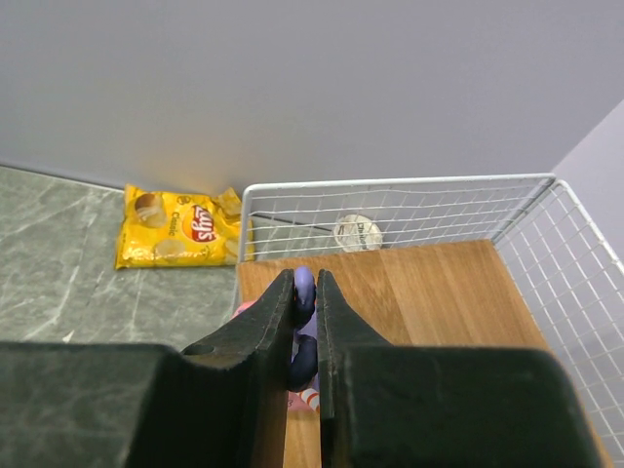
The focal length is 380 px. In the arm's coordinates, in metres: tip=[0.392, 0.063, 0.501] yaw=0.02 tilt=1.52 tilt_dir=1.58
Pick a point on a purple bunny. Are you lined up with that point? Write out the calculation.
Purple bunny: at (303, 359)
Going straight down, the gripper lands at: (250, 448)
Error right in the picture ≈ -0.001 m
Error up in the picture ≈ -0.035 m, after correcting for the viewing angle (in raw pixels, the point is above the landing spot)
Picture right, in the arm's axes = (cos(yaw), sin(yaw)) = (cos(0.02), sin(0.02)) = (1.000, 0.020)
Picture up, in the arm's axes = (-sin(yaw), cos(yaw)) = (-0.020, 1.000)
Move = error right · picture right + error up · picture up = -0.001 · (1.000, 0.020) + (-0.035) · (-0.020, 1.000) = (0.000, -0.035) m
New position = tip + move = (0.392, 0.063) + (0.000, -0.035) = (0.392, 0.028) m
Length of the move = √(0.000² + (-0.035)²) = 0.035 m
Lined up (within 0.02 m)? 0.035 ≥ 0.02, so no
